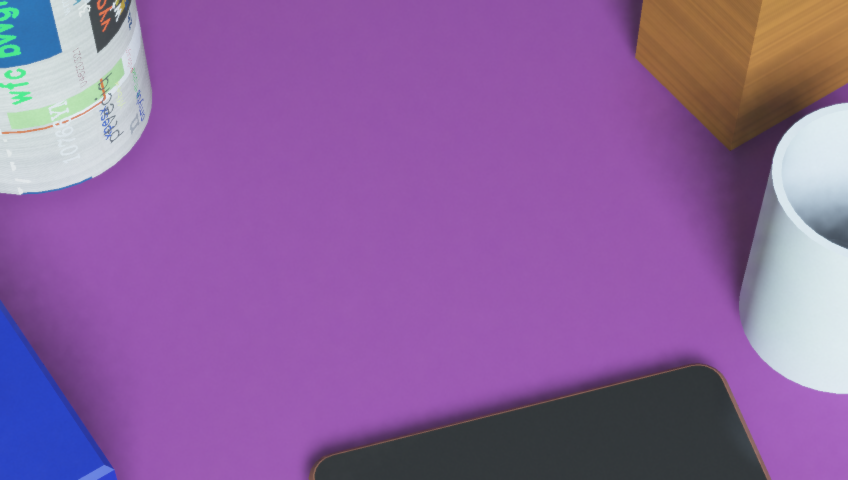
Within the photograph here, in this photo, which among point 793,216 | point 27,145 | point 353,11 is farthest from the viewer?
point 353,11

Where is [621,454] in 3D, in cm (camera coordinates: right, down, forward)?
(6.6, 7.1, 60.3)

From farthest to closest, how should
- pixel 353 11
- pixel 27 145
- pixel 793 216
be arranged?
pixel 353 11 → pixel 27 145 → pixel 793 216

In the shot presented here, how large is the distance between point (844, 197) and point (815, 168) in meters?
0.023

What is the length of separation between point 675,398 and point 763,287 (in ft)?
0.157

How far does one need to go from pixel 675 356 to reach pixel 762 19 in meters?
0.121

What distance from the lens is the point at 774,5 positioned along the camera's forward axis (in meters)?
0.629

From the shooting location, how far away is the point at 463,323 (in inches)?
25.34

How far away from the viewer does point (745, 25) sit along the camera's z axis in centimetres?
63.8

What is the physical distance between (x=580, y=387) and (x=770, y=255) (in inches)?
3.20

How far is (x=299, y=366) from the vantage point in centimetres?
63.3

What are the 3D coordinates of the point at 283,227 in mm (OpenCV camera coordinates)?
(-52, -5, 669)

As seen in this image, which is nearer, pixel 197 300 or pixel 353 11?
pixel 197 300

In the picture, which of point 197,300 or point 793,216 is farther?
point 197,300

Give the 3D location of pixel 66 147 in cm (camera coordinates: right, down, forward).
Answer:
(-12.9, -3.3, 65.5)

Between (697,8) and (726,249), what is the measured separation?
0.088 metres

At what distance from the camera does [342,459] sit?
602mm

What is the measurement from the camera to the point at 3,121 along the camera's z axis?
637 mm

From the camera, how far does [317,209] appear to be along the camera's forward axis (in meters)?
0.674

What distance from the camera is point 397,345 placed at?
0.638m

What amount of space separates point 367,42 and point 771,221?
20.3 centimetres

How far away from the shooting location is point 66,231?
0.668m

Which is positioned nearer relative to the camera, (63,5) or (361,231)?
(63,5)
